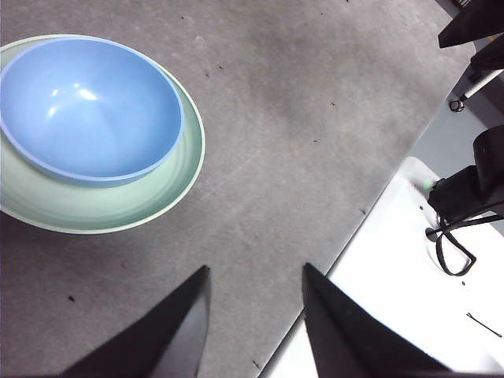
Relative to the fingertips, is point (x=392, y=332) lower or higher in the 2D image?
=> Point (x=392, y=332) is lower in the 2D image.
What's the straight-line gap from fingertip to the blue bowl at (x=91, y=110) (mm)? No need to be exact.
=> The distance from the fingertips to the blue bowl at (x=91, y=110) is 256 mm.
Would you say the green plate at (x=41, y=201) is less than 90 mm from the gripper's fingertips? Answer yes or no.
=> no
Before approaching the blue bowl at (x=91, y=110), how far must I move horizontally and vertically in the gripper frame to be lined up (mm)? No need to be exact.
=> The sideways and vertical offset from the gripper's axis to the blue bowl at (x=91, y=110) is 144 mm to the left and 26 mm up.
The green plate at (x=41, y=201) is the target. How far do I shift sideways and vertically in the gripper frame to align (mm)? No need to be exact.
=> Aligning the claw with the green plate at (x=41, y=201) in the tool frame takes 152 mm to the left and 24 mm down.
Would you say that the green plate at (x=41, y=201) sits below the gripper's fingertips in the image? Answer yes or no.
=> No.
